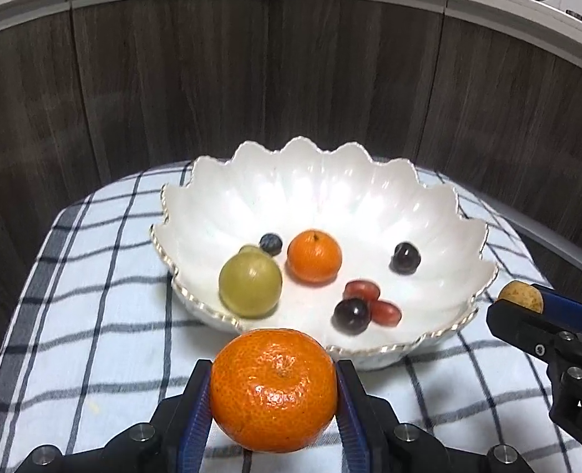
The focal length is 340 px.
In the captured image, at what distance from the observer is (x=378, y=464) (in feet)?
0.20

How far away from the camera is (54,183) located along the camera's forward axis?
1.451ft

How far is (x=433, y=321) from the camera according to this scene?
23.7 cm

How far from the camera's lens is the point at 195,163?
0.32 m

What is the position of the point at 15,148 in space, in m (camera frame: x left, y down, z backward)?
(0.389, -0.144, -0.362)

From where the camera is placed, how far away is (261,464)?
169mm

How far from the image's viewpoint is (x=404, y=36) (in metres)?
0.52

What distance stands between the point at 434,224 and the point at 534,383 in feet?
0.60

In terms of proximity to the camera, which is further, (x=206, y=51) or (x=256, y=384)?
(x=206, y=51)

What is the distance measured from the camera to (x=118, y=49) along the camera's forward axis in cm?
43.7

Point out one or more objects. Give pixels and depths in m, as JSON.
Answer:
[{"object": "small mandarin", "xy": [313, 255], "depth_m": 0.273}, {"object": "white scalloped bowl", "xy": [444, 215], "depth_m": 0.318}, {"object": "green-yellow fruit", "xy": [249, 282], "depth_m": 0.232}, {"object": "orange mandarin", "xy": [274, 388], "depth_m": 0.092}]

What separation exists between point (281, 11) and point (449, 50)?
14.39 inches

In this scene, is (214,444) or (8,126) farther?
(8,126)

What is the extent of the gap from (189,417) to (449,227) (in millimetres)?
300

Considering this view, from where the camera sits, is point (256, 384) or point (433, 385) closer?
point (256, 384)

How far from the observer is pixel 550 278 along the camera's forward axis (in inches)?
21.31

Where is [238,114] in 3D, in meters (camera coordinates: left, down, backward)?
(0.115, -0.281, -0.739)

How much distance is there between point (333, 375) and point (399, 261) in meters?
0.21
